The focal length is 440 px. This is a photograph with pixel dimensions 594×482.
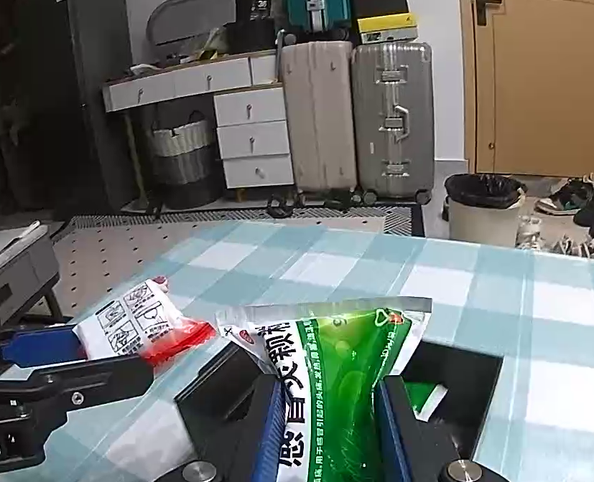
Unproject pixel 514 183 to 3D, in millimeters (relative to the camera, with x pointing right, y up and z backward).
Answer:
(679, 194, -1261)

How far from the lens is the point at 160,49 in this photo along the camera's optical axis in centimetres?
233.7

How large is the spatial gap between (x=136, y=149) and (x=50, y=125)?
1.873ft

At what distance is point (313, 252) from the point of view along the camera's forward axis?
0.60 metres

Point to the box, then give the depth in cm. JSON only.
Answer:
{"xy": [460, 381], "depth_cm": 27.5}

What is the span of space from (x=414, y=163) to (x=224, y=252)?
1470mm

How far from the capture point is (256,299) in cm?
50.1

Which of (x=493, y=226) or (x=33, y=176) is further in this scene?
(x=33, y=176)

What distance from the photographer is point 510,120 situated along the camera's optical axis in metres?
2.17

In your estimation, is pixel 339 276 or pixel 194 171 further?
pixel 194 171

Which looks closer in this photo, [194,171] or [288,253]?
[288,253]

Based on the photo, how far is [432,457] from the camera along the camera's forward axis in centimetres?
8.1

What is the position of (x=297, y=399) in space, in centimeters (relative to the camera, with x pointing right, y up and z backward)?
(0.0, -4.4, -11.9)

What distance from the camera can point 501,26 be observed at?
1960mm

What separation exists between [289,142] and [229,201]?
49.3 centimetres

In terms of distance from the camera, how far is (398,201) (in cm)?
200.9

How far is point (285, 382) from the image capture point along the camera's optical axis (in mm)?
121

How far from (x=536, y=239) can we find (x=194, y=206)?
1652 millimetres
